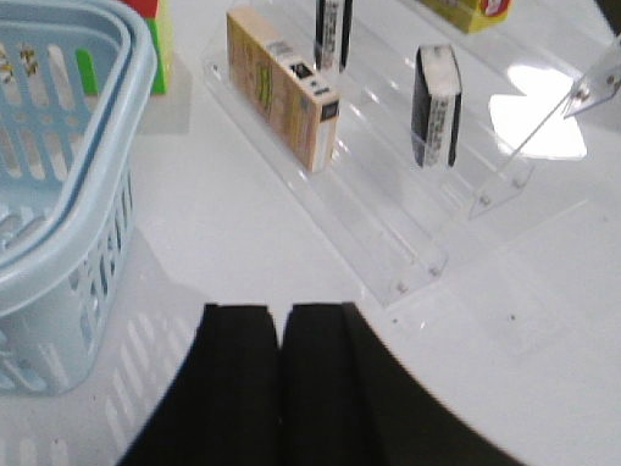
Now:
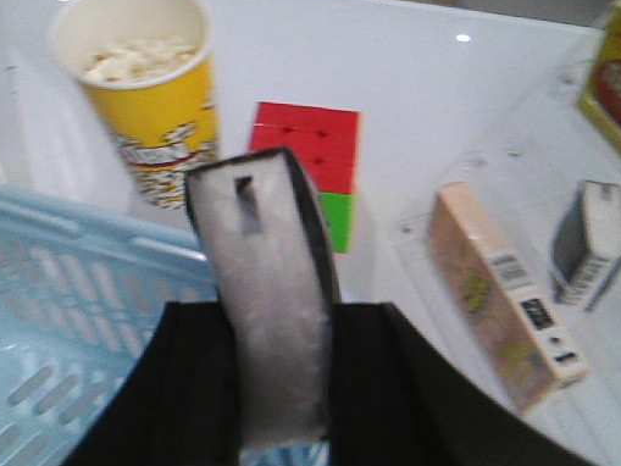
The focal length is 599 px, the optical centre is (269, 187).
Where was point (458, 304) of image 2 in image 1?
[257, 110]
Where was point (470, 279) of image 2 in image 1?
[258, 75]
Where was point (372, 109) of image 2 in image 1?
[182, 0]
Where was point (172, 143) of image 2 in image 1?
out of view
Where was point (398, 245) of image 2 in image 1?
[209, 85]
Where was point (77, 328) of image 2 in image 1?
out of view
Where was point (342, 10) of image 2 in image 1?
out of view
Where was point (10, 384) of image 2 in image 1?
out of view
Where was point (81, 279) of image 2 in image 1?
out of view
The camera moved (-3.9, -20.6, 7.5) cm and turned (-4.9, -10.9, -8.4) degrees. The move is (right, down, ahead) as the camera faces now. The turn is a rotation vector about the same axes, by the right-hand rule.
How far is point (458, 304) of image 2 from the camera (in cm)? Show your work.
In image 1: (257, 110)
Lens distortion: small
With the camera's turn undone = (257, 110) rotated by (4.9, 10.9, 8.4) degrees = (388, 63)
Disparity in y = 63 − 304 = -241 px
Pixels from centre = 63 − 187 = -124 px
Depth = (focal length × move down − pixels from centre × move ahead) / disparity = (599 × (-20.6) − (-124) × 7.5) / (-241) = (-12339.4 − (-930)) / (-241) = -11409.4 / (-241) = 47.3 cm
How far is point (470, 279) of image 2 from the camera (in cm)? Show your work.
In image 1: (258, 75)
Lens distortion: small
With the camera's turn undone = (258, 75) rotated by (4.9, 10.9, 8.4) degrees = (395, 27)
Disparity in y = 27 − 279 = -252 px
Pixels from centre = 27 − 187 = -160 px
Depth = (focal length × move down − pixels from centre × move ahead) / disparity = (599 × (-20.6) − (-160) × 7.5) / (-252) = (-12339.4 − (-1200)) / (-252) = -11139.4 / (-252) = 44.2 cm
